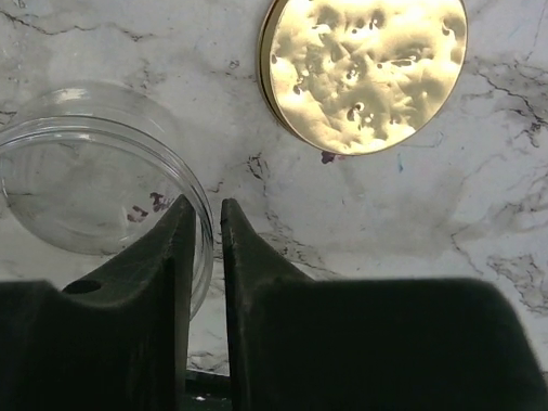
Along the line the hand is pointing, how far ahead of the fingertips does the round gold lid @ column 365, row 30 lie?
0.059 m
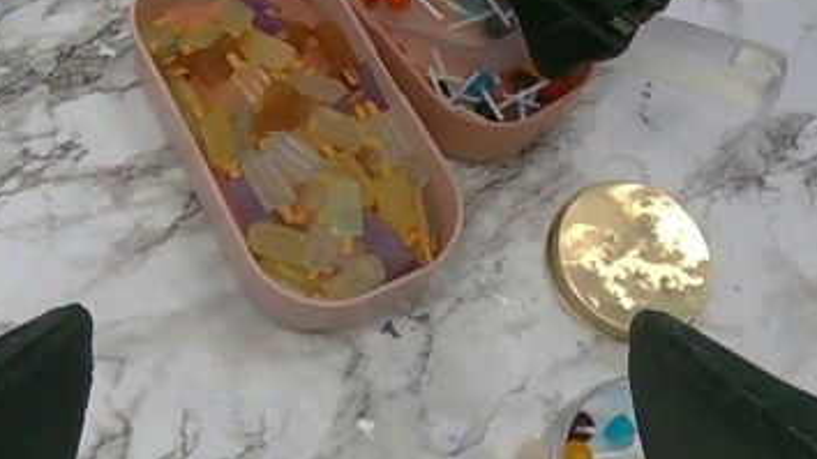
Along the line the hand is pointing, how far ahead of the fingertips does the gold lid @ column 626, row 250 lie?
0.195 m
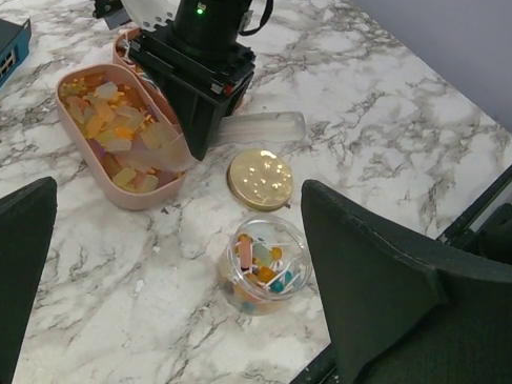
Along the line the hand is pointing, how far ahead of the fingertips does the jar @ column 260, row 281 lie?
0.071 m
